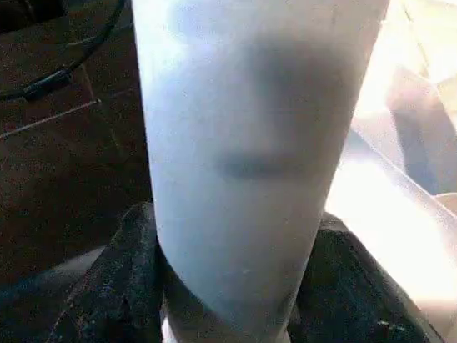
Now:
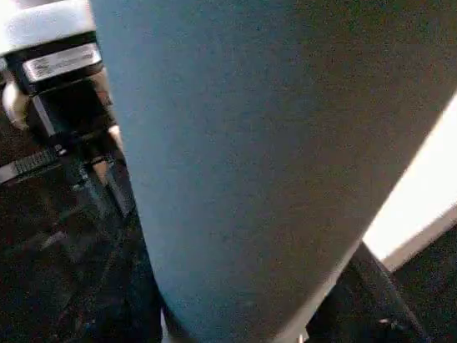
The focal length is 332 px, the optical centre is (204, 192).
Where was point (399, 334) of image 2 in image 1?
on the gripper
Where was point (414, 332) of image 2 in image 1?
on the gripper
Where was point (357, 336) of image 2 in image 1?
on the gripper
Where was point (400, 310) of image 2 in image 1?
on the gripper
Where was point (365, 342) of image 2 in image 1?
on the gripper
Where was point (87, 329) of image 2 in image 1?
on the gripper
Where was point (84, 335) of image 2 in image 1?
on the gripper
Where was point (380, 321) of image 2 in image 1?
on the gripper
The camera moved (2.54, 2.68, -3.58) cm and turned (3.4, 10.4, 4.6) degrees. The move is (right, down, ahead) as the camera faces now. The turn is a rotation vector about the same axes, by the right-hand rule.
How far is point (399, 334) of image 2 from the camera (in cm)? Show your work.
Same point in image 1: it moves with the camera, so can't triangulate
Depth ≈ 6.1 cm
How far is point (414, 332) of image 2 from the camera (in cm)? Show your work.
Same point in image 1: it moves with the camera, so can't triangulate
Depth ≈ 6.1 cm
